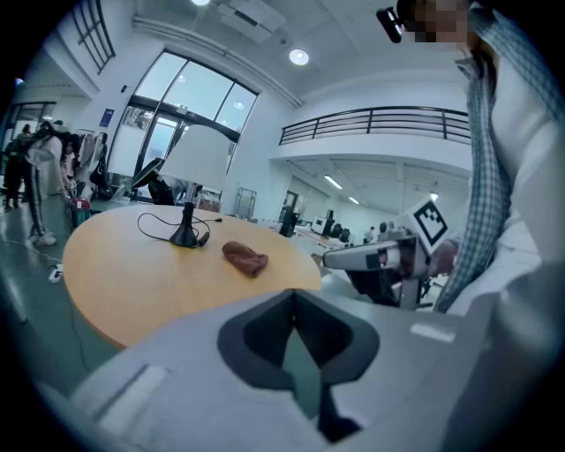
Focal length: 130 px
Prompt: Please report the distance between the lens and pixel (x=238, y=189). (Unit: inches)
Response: Roughly 151.6 in.

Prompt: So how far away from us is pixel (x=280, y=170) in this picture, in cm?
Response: Roughly 450.8 cm.

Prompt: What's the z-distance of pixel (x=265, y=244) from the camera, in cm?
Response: Roughly 62.2 cm.

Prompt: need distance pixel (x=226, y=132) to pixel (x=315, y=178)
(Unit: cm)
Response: Roughly 360.7 cm.

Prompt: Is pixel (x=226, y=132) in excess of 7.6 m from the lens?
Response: Nope.

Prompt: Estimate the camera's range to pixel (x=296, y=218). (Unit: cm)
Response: Roughly 517.1 cm.

